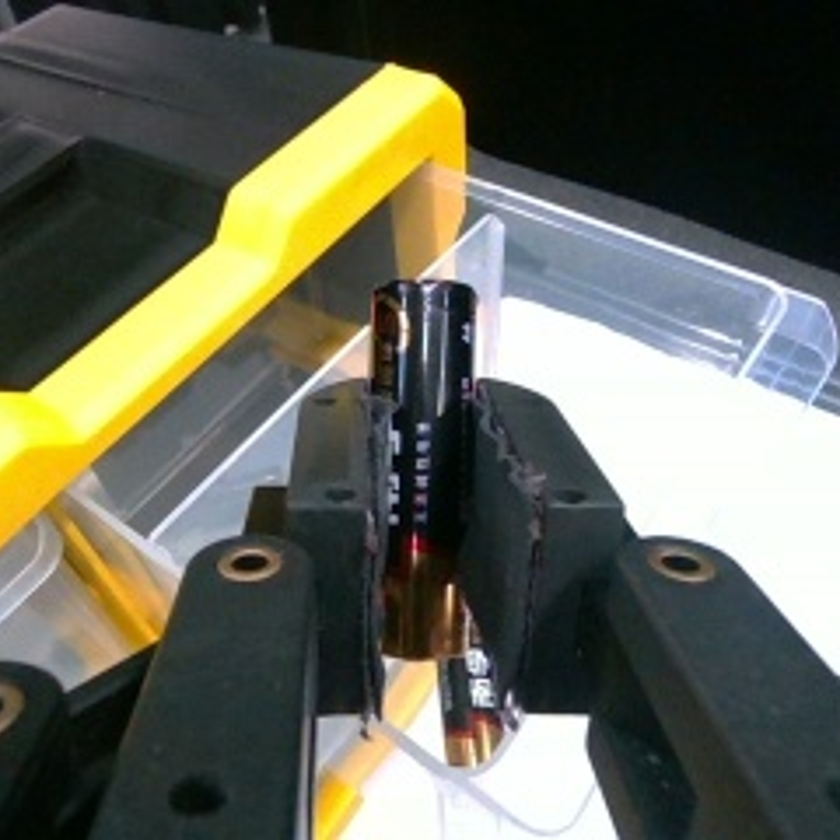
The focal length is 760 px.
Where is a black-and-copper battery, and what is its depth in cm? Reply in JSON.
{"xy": [425, 309], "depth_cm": 9.7}
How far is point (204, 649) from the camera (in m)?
0.061
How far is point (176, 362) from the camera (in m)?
0.145
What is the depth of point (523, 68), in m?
1.310
